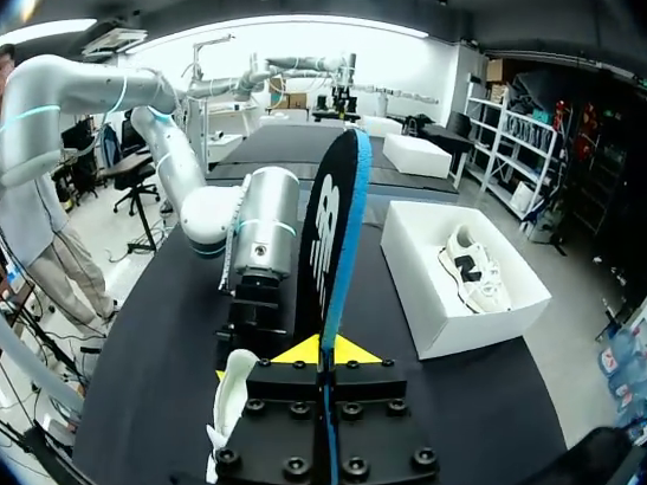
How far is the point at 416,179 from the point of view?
1.216 metres

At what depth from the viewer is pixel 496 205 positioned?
2982 millimetres

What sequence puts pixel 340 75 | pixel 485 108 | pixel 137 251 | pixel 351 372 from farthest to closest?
1. pixel 485 108
2. pixel 137 251
3. pixel 340 75
4. pixel 351 372

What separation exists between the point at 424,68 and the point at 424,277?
4.577 meters

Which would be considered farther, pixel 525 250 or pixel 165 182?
pixel 525 250

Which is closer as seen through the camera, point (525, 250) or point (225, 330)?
point (225, 330)

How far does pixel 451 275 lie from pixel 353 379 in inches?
24.97

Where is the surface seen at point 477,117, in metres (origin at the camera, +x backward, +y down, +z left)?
(-3.595, -2.368, -2.883)

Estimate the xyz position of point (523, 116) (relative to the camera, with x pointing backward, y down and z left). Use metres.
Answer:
(-2.178, -1.695, -2.650)

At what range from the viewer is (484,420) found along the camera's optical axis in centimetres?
29.2

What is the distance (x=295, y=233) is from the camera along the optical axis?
0.422m

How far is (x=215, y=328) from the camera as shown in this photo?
0.452m

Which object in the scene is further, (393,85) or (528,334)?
(393,85)

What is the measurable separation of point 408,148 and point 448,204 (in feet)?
1.203

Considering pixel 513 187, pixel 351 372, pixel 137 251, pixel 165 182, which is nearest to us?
pixel 351 372

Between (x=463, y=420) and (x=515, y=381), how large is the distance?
0.165m

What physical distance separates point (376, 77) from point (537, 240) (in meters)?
3.514

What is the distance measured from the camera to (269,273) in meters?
0.372

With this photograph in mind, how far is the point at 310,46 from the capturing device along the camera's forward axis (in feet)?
10.447

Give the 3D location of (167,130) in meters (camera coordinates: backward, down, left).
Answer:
(-0.450, -0.259, 0.362)

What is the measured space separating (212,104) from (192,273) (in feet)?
14.514

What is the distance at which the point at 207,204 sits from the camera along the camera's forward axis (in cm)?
37.6

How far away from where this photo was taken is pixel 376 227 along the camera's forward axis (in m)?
0.785
